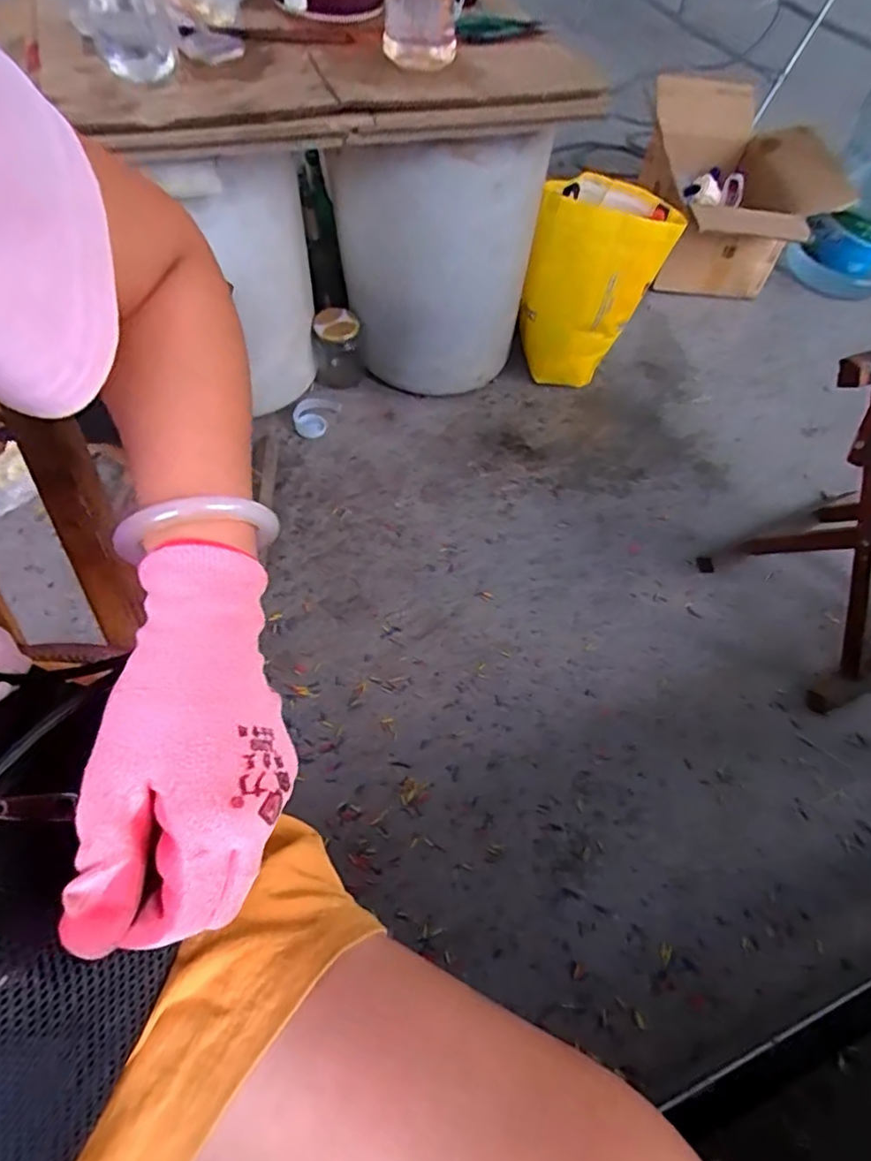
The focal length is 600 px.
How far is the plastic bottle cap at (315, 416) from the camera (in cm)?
116.4
